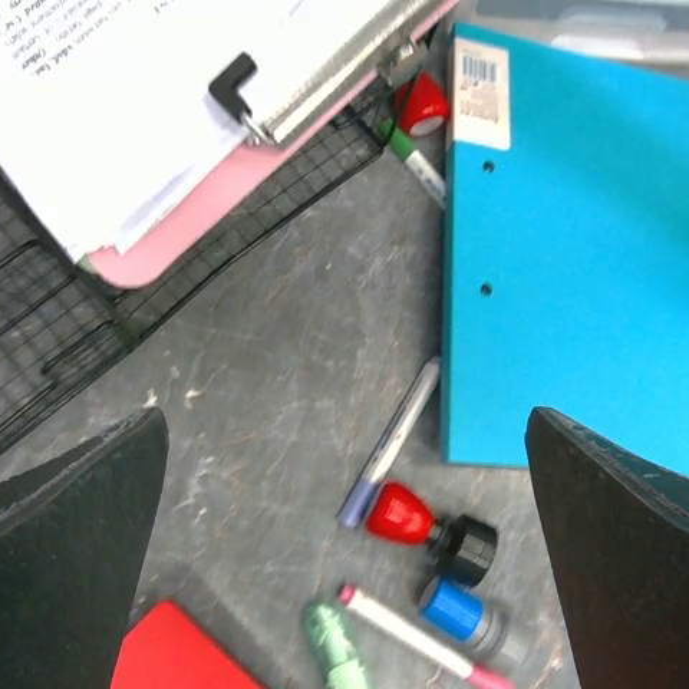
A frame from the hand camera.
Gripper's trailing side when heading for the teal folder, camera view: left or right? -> Left
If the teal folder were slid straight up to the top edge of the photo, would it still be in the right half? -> Yes
